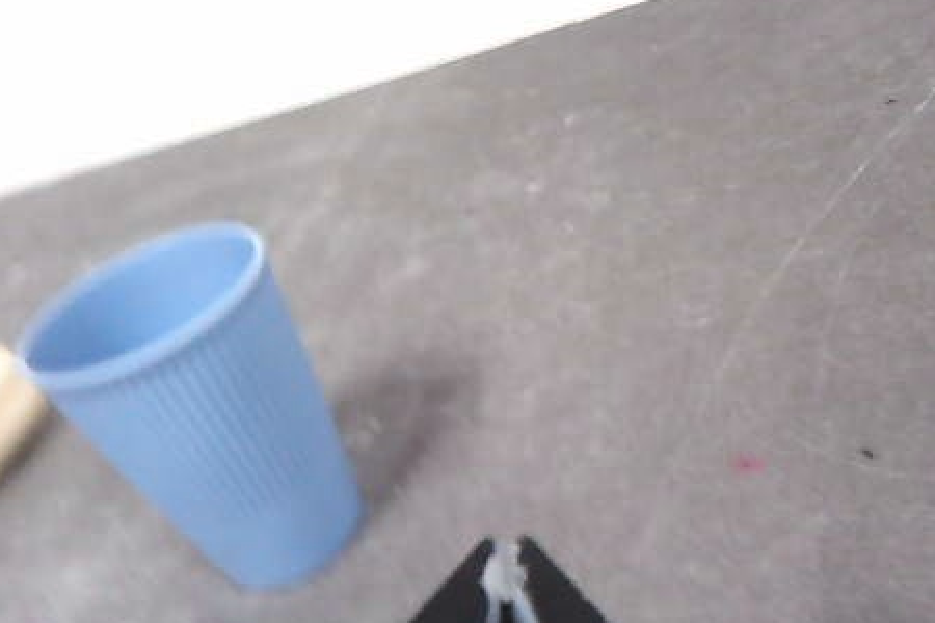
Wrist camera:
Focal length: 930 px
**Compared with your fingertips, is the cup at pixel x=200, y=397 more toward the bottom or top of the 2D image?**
Top

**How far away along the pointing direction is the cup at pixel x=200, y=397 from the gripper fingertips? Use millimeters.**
138 millimeters

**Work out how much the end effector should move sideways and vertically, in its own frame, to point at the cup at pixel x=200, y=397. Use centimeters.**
Left 8.9 centimeters, down 3.1 centimeters

